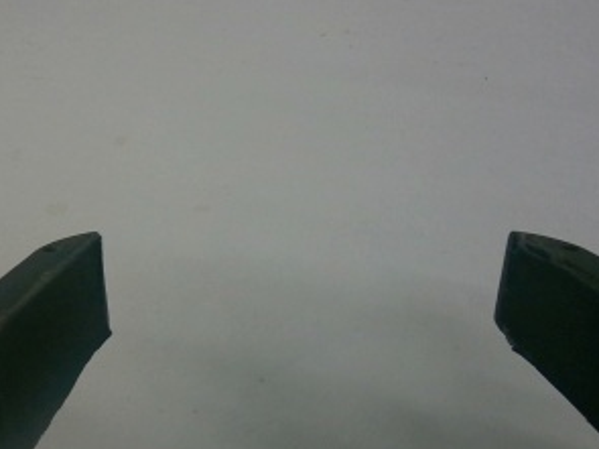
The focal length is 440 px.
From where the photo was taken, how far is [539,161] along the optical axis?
0.18 metres

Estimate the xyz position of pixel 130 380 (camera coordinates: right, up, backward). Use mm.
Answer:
(-50, -46, -126)

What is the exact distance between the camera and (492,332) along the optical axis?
0.445 ft

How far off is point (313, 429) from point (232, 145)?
12.1cm

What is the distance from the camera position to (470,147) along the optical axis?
0.618ft

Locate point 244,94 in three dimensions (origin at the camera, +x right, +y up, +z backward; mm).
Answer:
(-28, 64, -217)

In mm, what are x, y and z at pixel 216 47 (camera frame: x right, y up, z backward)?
(-48, 101, -248)

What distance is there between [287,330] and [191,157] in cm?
9.1

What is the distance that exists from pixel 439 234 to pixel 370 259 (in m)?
0.03

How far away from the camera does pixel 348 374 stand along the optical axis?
5.02 inches

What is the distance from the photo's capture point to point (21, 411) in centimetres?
6.1

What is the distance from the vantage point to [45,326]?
0.218 ft

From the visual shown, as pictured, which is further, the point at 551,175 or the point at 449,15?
the point at 449,15

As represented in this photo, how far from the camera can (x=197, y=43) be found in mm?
253

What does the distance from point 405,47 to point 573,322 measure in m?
0.20

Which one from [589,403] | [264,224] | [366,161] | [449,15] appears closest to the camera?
[589,403]

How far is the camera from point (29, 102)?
0.723 ft

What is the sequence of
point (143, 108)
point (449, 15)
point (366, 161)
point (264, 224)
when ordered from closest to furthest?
point (264, 224), point (366, 161), point (143, 108), point (449, 15)

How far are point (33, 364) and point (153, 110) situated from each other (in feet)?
0.56

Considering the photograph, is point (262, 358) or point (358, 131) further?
point (358, 131)

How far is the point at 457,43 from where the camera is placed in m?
0.24

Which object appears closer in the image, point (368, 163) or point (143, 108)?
point (368, 163)

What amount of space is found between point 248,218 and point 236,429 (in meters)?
0.07
